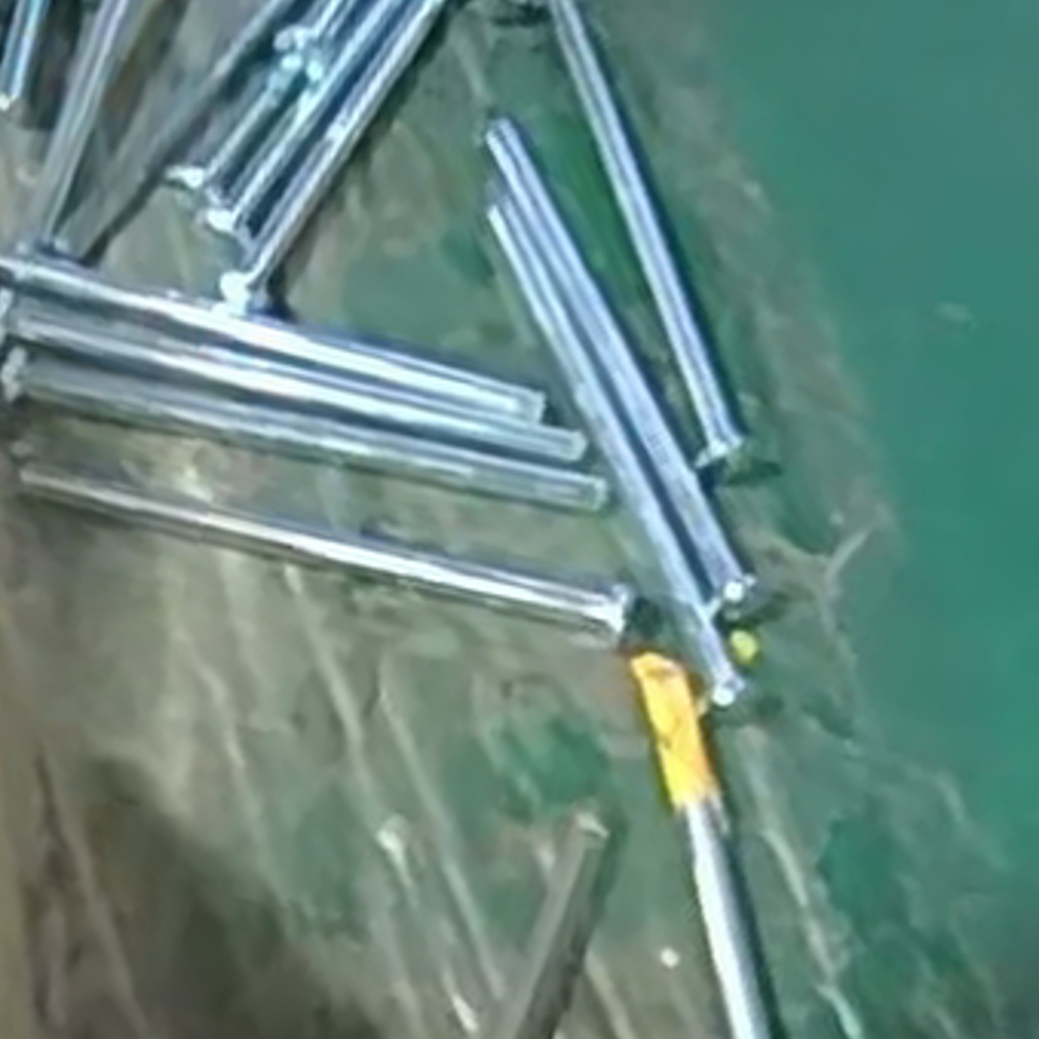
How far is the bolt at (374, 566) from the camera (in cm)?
39.7
